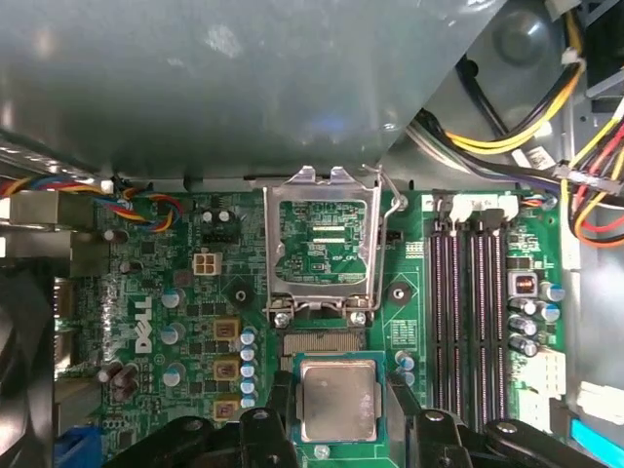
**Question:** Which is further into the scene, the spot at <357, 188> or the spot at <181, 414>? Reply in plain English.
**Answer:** As for the spot at <357, 188> and the spot at <181, 414>, the farther away is the spot at <181, 414>.

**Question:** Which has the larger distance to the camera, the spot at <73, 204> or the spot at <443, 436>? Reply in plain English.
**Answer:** Comparing how far the spot at <73, 204> and the spot at <443, 436> are from the camera, the farther is the spot at <73, 204>.

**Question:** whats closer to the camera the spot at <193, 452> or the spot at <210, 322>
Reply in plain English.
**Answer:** Comparing the spot at <193, 452> and the spot at <210, 322>, the smaller distance from the camera belongs to the spot at <193, 452>.

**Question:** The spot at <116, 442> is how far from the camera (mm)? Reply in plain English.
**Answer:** The z-distance from the camera to the spot at <116, 442> is 179 mm.

